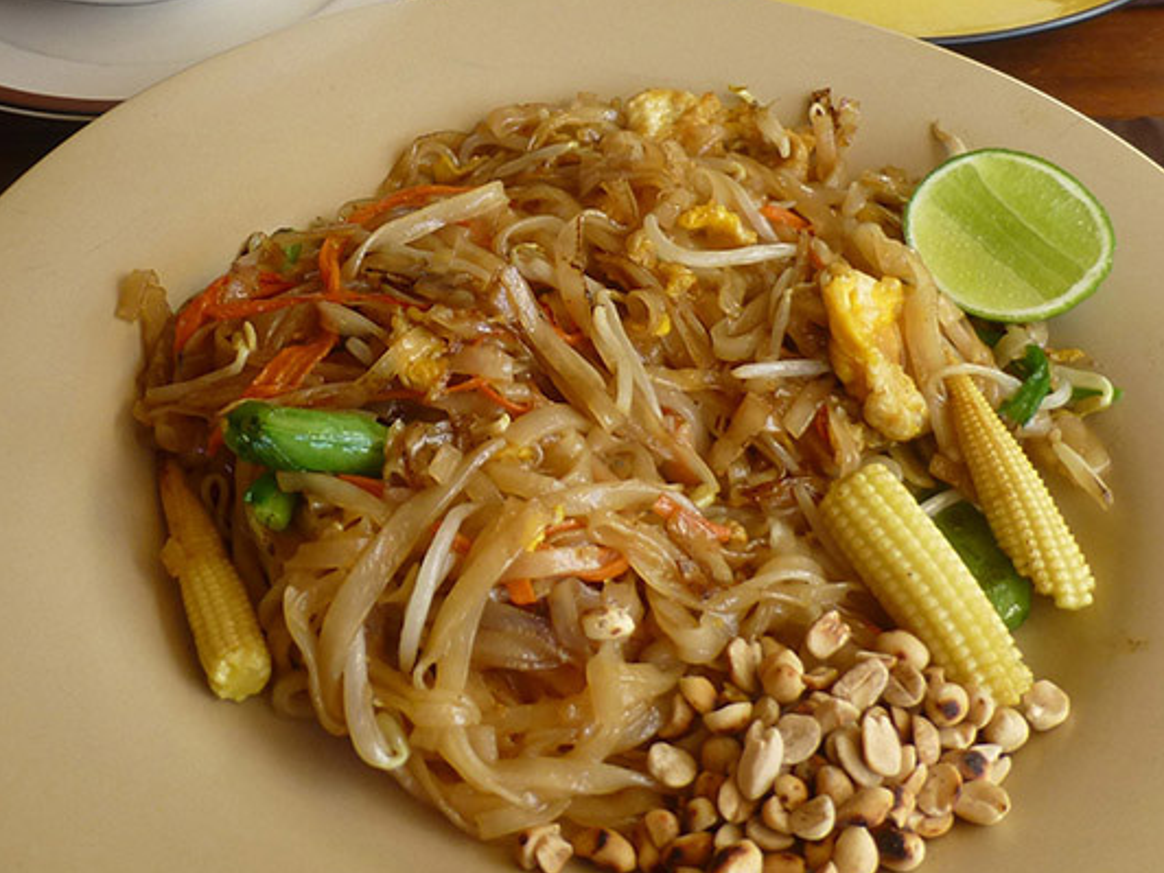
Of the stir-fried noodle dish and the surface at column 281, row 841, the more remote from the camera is the stir-fried noodle dish.
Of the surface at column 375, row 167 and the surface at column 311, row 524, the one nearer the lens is the surface at column 311, row 524.
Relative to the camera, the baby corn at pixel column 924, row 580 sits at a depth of 36.5 centimetres.
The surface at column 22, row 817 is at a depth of 31.6 centimetres.
